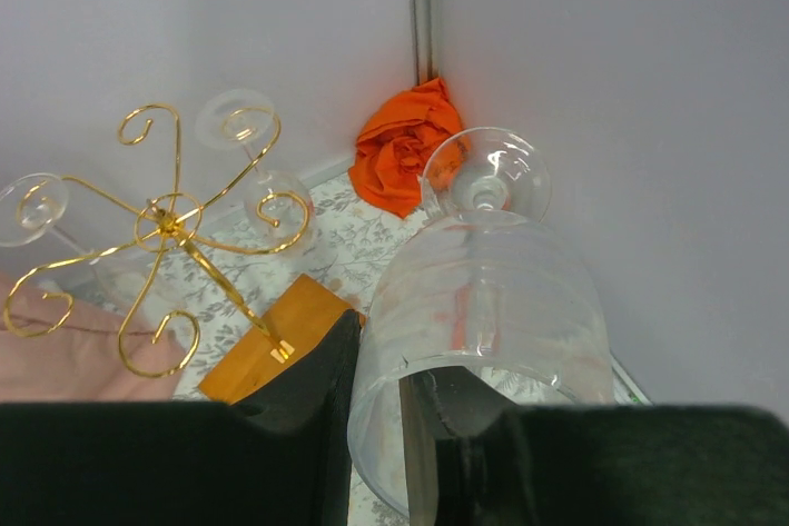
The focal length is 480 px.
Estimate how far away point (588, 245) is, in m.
0.58
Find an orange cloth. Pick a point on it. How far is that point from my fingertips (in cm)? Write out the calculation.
Where the fingertips would meet: at (379, 324), depth ≈ 14.9 cm
Orange cloth: at (414, 122), depth ≈ 75.0 cm
Forward = object depth − fingertip depth = 75.0 − 14.9 = 60.1 cm
Right of the fingertips ≈ 5.2 cm
Down from the fingertips ≈ -23.9 cm
Distance = √(forward² + right² + down²) = √(60.1² + 5.2² + (-23.9)²) = 64.9 cm
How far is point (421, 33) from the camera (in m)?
0.70
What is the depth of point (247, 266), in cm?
74.1
